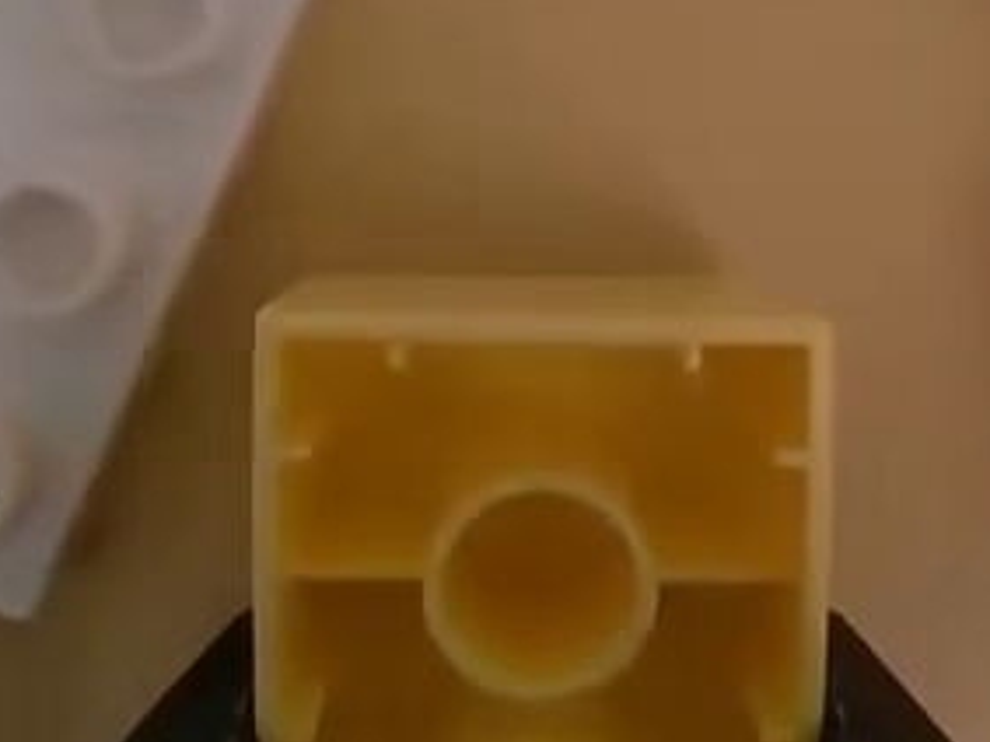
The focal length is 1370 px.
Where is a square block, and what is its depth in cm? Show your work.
Location: (543, 495)
Edge pixels: (260, 651), (823, 651)
Size in pixels = 823 - 260 = 563 px
Physical size: about 3.2 cm
Depth = focal length * physical size / size in pixels = 1370 * 3.2 / 563 = 7.8 cm
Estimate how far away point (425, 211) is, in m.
0.099
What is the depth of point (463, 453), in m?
0.079
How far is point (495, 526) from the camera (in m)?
0.079
